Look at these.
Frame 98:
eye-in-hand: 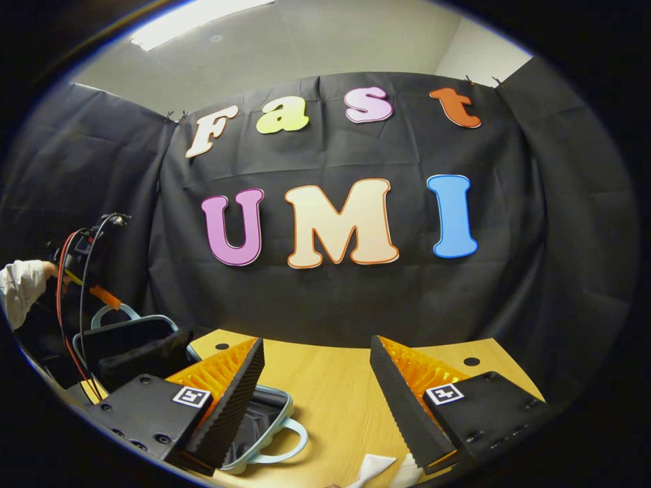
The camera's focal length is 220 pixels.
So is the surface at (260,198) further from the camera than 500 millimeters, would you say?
yes
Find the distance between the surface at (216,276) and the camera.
804 millimeters
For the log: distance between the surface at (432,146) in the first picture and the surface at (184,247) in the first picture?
1140 millimeters
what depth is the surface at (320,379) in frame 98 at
507 millimeters
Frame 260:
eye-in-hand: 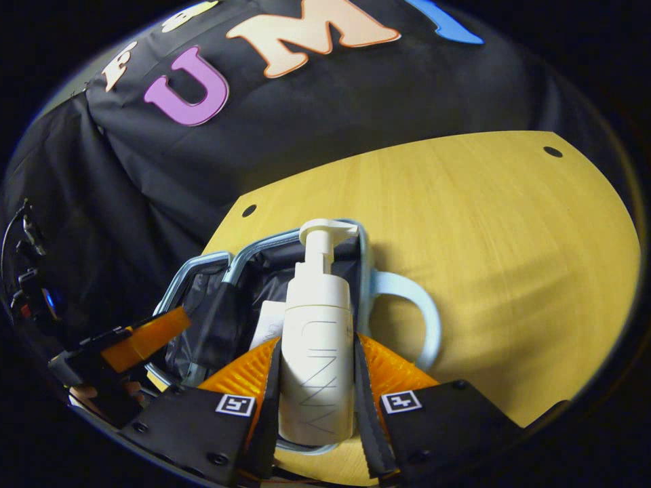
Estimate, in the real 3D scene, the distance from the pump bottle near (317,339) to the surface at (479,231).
294 millimeters
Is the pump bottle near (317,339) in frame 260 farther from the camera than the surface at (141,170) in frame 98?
no
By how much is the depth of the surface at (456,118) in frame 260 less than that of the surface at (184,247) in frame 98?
402 millimeters
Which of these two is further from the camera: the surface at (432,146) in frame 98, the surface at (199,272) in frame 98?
the surface at (199,272) in frame 98
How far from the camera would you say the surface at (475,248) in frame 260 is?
253 millimeters
